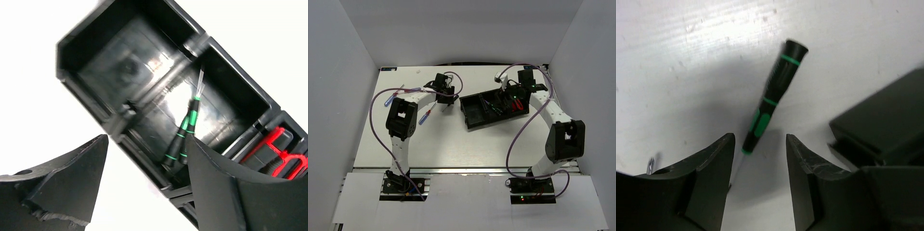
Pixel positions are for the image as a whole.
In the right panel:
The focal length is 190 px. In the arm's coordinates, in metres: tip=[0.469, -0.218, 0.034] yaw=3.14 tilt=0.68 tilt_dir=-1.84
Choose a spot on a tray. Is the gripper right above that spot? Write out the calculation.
Tray: at (885, 120)
Where the gripper would land: (758, 136)
Offset right in the picture ≈ 0.088 m
Offset up in the picture ≈ 0.017 m
Picture right, in the arm's axes = (cos(yaw), sin(yaw)) = (cos(3.14), sin(3.14)) = (-1.000, 0.002)
Picture up, in the arm's axes = (-sin(yaw), cos(yaw)) = (-0.002, -1.000)
Move = offset right * picture right + offset up * picture up = 0.088 * (-1.000, 0.002) + 0.017 * (-0.002, -1.000) = (-0.088, -0.017) m
New position = tip + move = (0.469, -0.218) + (-0.088, -0.017) = (0.381, -0.235) m
Distance to move = sqrt((-0.088)^2 + (-0.017)^2) = 0.090 m
Lined up (within 0.02 m)? 0.090 >= 0.02, so no
